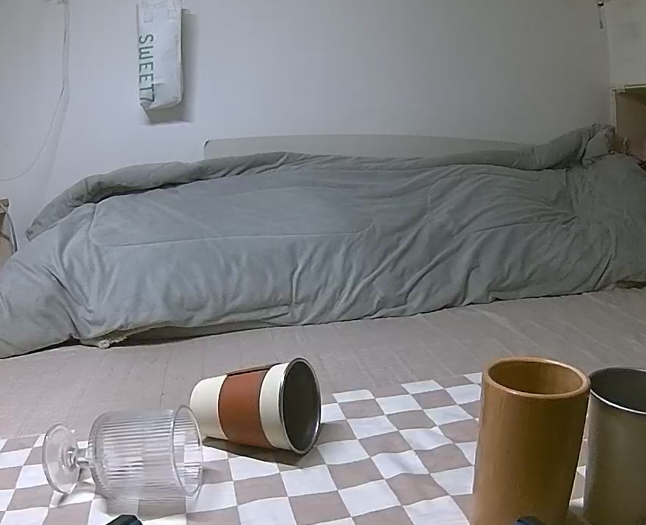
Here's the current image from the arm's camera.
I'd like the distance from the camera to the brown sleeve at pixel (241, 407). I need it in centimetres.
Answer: 46 centimetres
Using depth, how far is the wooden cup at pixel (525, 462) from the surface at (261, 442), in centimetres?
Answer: 24 centimetres
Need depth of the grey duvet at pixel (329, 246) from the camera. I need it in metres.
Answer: 1.20 metres
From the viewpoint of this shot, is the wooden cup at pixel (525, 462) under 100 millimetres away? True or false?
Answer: False
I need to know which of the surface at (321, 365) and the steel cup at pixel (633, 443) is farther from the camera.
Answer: The surface at (321, 365)
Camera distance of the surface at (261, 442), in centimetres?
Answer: 46 centimetres
